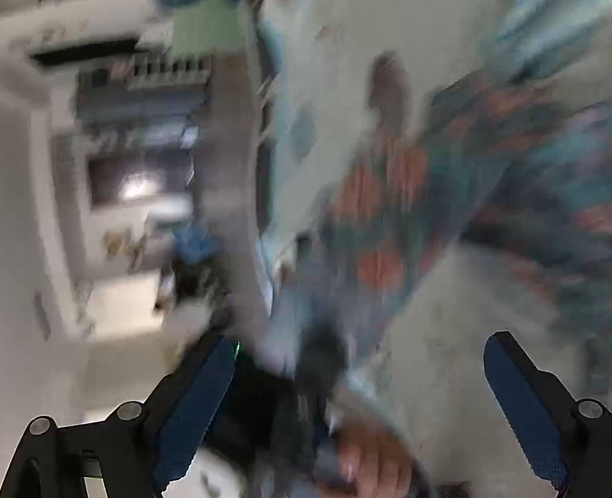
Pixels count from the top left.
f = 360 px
Pixel column 232, row 39 has a depth from the camera of 81.3cm.
Pixel column 516, row 22 has a depth from the camera of 14.5cm.
Pixel column 365, row 102 has a depth from the camera of 41.7cm.
Pixel column 204, row 79 has a depth from the camera of 354.7cm.
